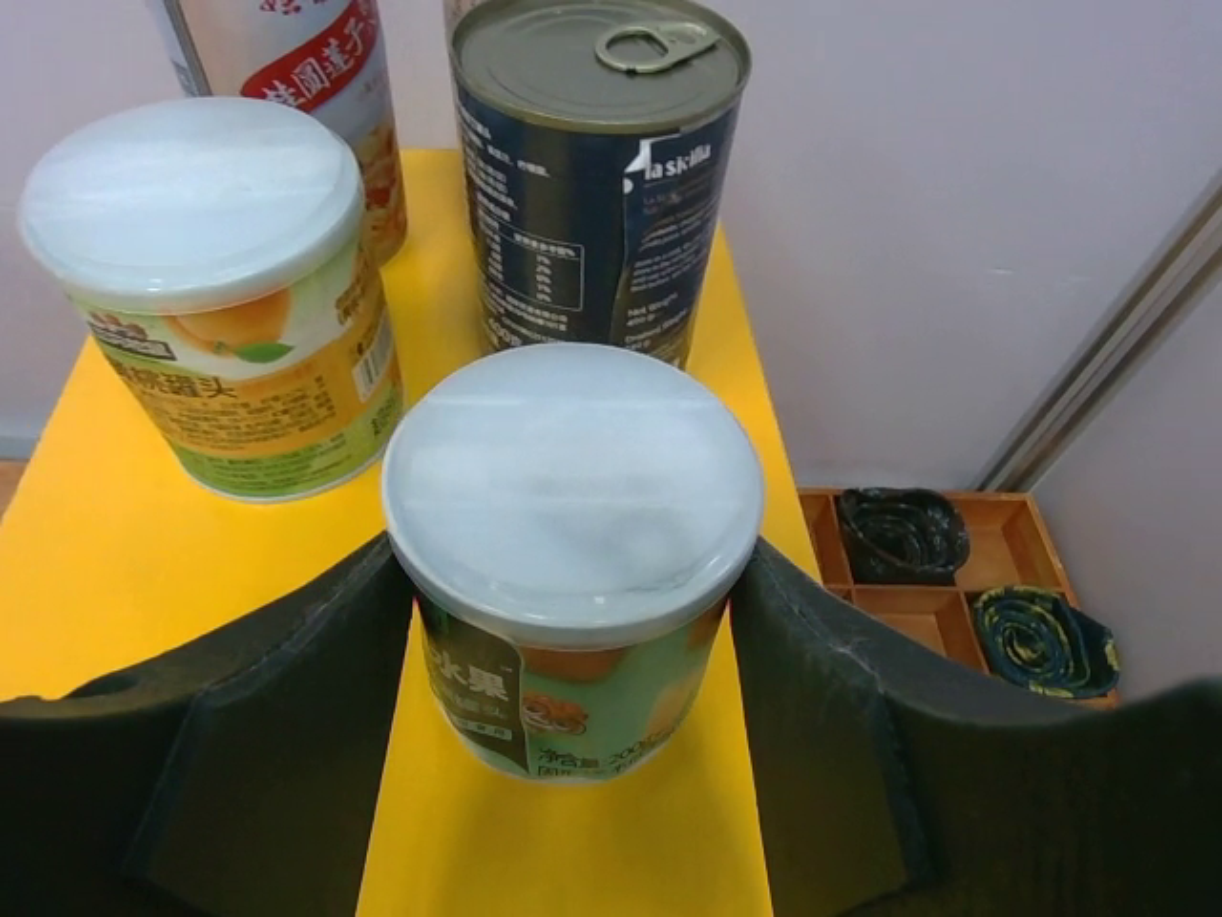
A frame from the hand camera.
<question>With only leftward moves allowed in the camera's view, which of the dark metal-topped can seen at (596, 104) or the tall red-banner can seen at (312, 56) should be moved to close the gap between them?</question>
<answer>The dark metal-topped can.</answer>
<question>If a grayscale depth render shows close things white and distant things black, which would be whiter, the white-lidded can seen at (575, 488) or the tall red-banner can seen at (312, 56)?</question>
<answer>The white-lidded can.</answer>
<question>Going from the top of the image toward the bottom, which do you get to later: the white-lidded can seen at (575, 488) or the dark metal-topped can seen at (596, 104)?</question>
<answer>The white-lidded can.</answer>
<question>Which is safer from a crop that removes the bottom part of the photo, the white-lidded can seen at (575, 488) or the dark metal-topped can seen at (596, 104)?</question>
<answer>The dark metal-topped can.</answer>
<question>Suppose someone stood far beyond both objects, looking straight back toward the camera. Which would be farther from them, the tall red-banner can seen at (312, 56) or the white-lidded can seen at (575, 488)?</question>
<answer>The white-lidded can.</answer>
